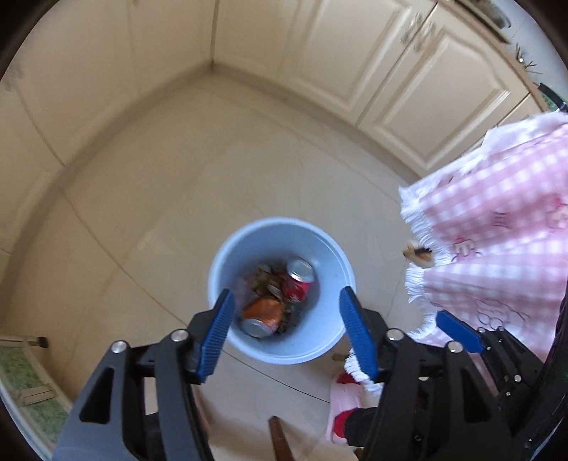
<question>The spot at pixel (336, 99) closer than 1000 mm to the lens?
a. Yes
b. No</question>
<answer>a</answer>
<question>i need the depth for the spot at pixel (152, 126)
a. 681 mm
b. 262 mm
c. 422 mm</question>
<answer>a</answer>
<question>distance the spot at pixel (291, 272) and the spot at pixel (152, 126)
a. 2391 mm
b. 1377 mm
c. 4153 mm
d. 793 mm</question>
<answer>d</answer>
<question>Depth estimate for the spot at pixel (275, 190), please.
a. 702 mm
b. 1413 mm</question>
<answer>a</answer>
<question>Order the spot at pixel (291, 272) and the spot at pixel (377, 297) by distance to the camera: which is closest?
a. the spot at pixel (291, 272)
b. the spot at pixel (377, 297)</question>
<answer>a</answer>
